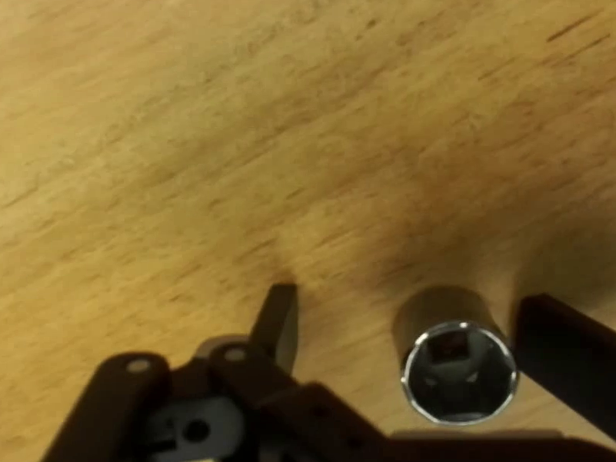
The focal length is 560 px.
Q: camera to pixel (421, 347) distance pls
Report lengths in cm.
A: Approximately 14.7 cm
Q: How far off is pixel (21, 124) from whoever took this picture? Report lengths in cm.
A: Approximately 15.6 cm
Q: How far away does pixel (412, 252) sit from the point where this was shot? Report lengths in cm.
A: Approximately 15.4 cm
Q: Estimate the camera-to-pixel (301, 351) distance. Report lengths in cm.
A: Approximately 16.3 cm
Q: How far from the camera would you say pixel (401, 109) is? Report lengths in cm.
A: Approximately 14.7 cm
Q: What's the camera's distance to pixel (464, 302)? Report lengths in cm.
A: Approximately 14.7 cm
